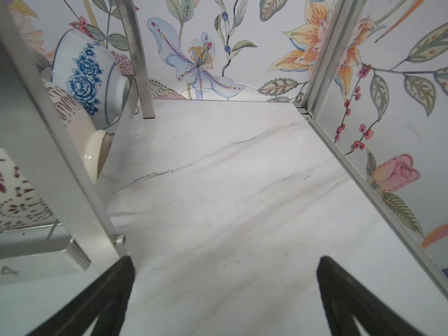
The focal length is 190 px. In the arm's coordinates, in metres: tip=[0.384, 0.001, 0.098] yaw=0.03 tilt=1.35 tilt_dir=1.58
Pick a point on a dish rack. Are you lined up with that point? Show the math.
Dish rack: pixel (6, 67)
Where the gripper would land if lowered vertically: (213, 317)
Error right in the picture ≈ -0.078 m
Error up in the picture ≈ 0.026 m
Picture right, in the arm's axes = (cos(yaw), sin(yaw)) = (cos(0.03), sin(0.03)) = (1.000, 0.030)
Picture up, in the arm's axes = (-sin(yaw), cos(yaw)) = (-0.030, 1.000)
Move = error right × picture right + error up × picture up = -0.078 × (1.000, 0.030) + 0.026 × (-0.030, 1.000) = (-0.079, 0.024) m
Goal = tip + move = (0.384, 0.001) + (-0.079, 0.024) = (0.305, 0.025) m
Length of the move = √((-0.079)² + 0.024²) = 0.083 m
Lined up (within 0.02 m)? 0.083 ≥ 0.02, so no
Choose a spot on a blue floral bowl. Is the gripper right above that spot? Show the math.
Blue floral bowl: pixel (86, 72)
Where the gripper would land if lowered vertically: (213, 317)
Error right in the picture ≈ -0.150 m
Error up in the picture ≈ 0.175 m
Picture right, in the arm's axes = (cos(yaw), sin(yaw)) = (cos(0.03), sin(0.03)) = (1.000, 0.030)
Picture up, in the arm's axes = (-sin(yaw), cos(yaw)) = (-0.030, 1.000)
Move = error right × picture right + error up × picture up = -0.150 × (1.000, 0.030) + 0.175 × (-0.030, 1.000) = (-0.155, 0.170) m
Goal = tip + move = (0.384, 0.001) + (-0.155, 0.170) = (0.229, 0.171) m
Length of the move = √((-0.155)² + 0.170²) = 0.230 m
Lined up (within 0.02 m)? 0.230 ≥ 0.02, so no
